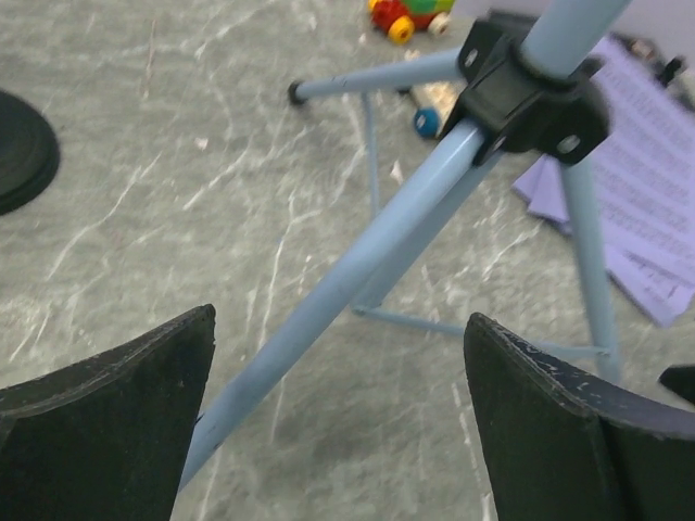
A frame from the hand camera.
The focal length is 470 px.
Operator: What distance is the surface at (x=75, y=408) from the camera at? In mm, please. Answer in a sentence.
Robot: In camera coordinates, the surface at (x=75, y=408) has a depth of 77 millimeters.
Operator: Of the two, the surface at (x=661, y=408) and the surface at (x=654, y=258), which is closest to the camera? Answer in a sentence.
Robot: Weighing the surface at (x=661, y=408) against the surface at (x=654, y=258) for camera distance, the nearer is the surface at (x=661, y=408).
Operator: What distance is the surface at (x=467, y=124) from the camera at? In mm, please. Answer in a sentence.
Robot: The camera sees the surface at (x=467, y=124) at a depth of 149 millimeters.
Operator: What's the as-the-crow-flies distance from the surface at (x=75, y=408) to the surface at (x=661, y=408)? In mm, please. Answer in a sentence.
Robot: The actual distance between the surface at (x=75, y=408) and the surface at (x=661, y=408) is close to 98 millimeters.
